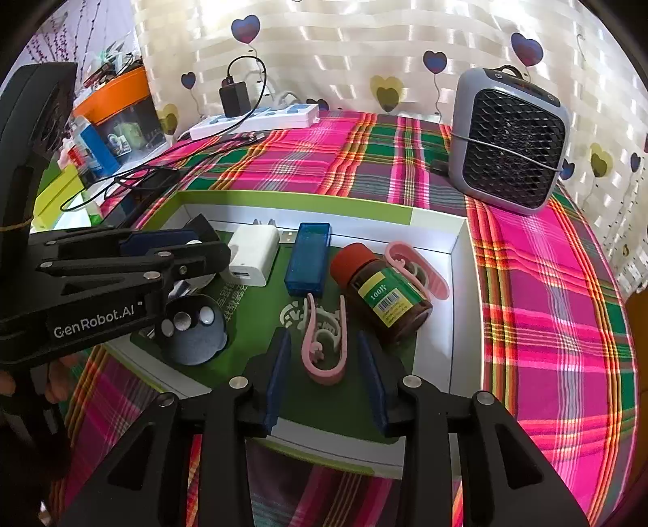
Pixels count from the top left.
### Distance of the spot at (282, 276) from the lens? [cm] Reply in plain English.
The spot at (282, 276) sits about 16.3 centimeters away.

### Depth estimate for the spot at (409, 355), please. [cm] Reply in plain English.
Close to 12.4 centimeters.

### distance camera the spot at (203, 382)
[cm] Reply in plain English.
Estimated at 12.1 centimeters.

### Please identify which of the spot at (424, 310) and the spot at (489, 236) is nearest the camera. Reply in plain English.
Pretty sure it's the spot at (424, 310).

